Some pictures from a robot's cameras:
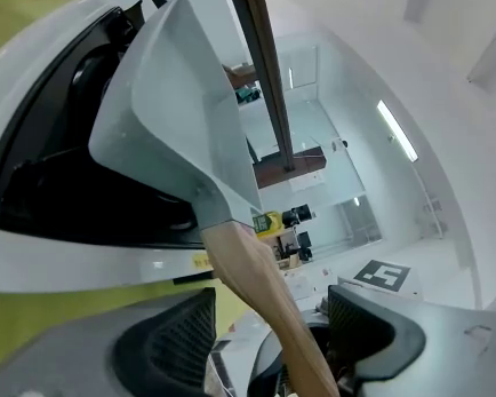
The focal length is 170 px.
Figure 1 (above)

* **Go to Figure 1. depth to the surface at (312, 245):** 5.7 m
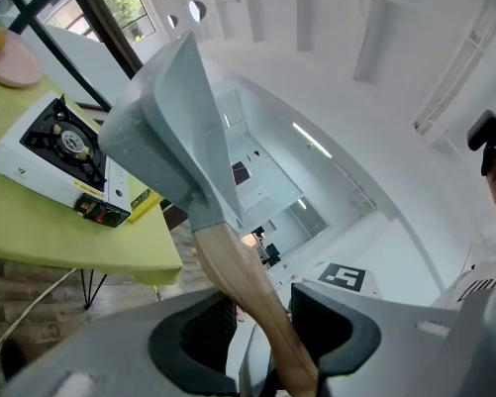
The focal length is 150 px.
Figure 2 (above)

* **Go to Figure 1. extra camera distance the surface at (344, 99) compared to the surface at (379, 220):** 0.7 m
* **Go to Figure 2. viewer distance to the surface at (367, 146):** 1.2 m
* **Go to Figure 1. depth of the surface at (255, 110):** 3.7 m
